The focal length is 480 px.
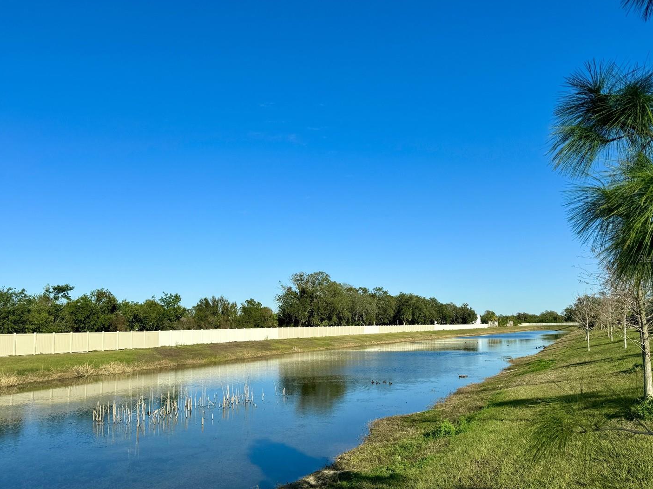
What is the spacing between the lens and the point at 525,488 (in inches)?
309

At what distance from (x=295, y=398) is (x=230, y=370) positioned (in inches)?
620

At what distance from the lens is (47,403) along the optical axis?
2330cm

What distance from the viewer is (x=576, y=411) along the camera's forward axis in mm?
3230

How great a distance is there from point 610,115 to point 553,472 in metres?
6.95

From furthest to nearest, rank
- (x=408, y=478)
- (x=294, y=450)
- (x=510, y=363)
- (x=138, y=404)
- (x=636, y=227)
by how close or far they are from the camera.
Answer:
(x=510, y=363)
(x=138, y=404)
(x=294, y=450)
(x=408, y=478)
(x=636, y=227)

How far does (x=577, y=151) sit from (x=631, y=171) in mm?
784

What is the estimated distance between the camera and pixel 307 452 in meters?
15.2

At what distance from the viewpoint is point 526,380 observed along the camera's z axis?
2316 centimetres

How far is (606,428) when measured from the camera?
9.67 ft

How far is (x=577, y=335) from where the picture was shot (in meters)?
69.3

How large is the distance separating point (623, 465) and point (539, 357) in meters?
35.5

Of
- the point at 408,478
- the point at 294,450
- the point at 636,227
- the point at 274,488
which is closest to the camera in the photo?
the point at 636,227

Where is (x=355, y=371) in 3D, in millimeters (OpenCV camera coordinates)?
(2301, 10343, 38942)

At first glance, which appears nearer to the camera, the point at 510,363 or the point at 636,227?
the point at 636,227

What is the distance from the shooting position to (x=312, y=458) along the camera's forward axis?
14521 mm

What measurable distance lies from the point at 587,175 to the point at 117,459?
607 inches

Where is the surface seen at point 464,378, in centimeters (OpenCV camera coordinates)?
(934, 914, 3296)

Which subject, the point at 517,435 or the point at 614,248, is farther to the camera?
the point at 517,435

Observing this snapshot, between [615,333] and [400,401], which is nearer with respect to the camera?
[400,401]

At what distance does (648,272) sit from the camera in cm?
310

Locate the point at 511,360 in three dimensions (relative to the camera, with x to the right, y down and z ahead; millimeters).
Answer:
(16947, 10694, 44782)

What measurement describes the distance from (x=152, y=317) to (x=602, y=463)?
63.2 metres
